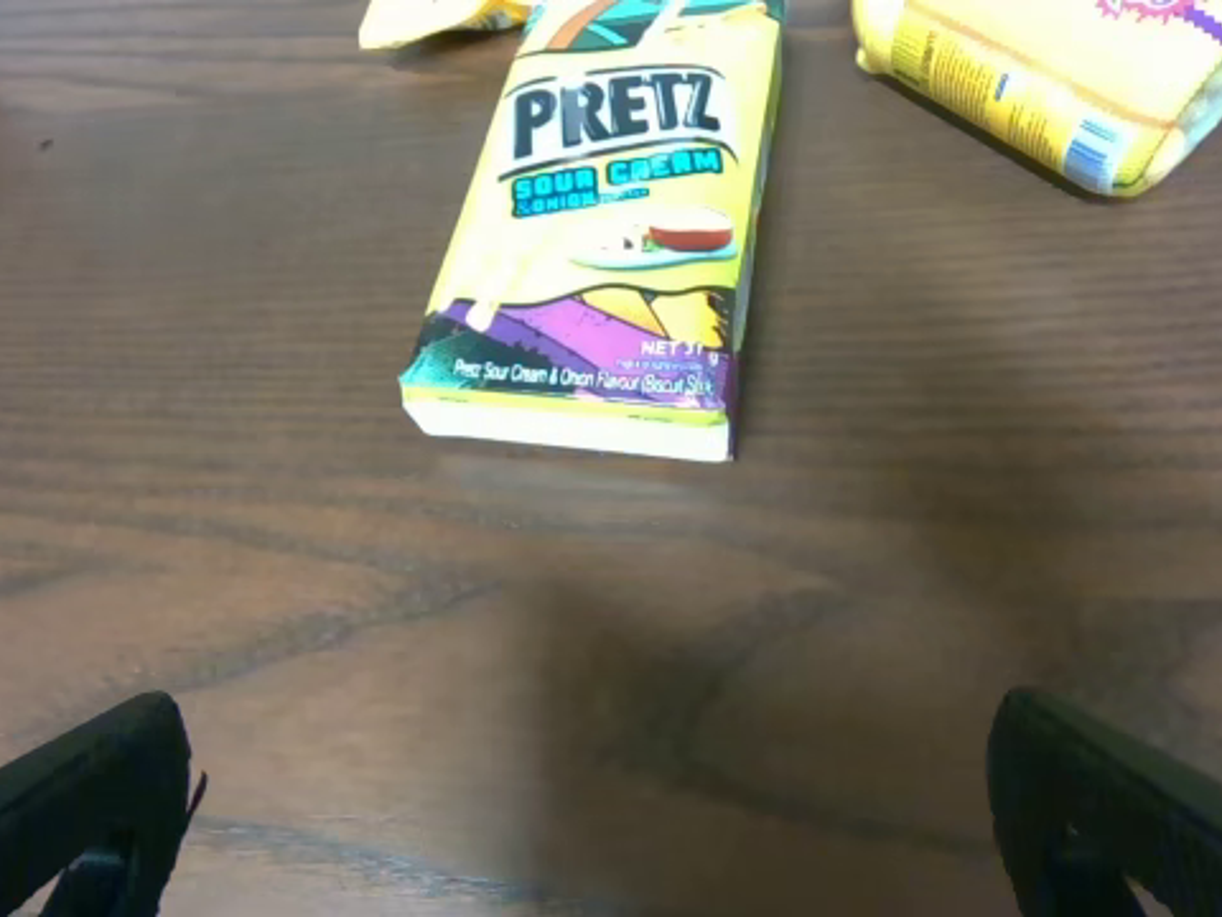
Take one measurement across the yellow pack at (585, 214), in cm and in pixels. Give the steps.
Physical size ~ 7.3 cm
Edge pixels: (466, 198), (751, 237)
Size in pixels = sqrt((751 - 466)**2 + (237 - 198)**2) = 288 px
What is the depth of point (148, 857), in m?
0.089
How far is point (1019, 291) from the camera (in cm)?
21.0
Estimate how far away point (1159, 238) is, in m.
0.212
